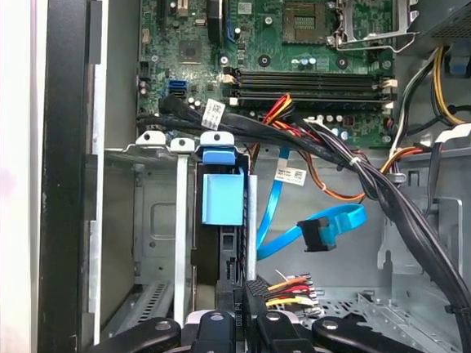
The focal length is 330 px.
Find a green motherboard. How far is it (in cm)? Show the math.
Location: (279, 20)
Opposite edges: (140, 50), (392, 60)
Size in the image = sqrt((392 - 140)**2 + (60 - 50)**2) = 252 px
True size ~ 24.4 cm
Depth = focal length * true size / size in the image = 330 * 24.4 / 252 = 32.0 cm
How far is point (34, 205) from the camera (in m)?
0.328
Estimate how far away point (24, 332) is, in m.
0.325
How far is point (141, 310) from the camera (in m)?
0.237
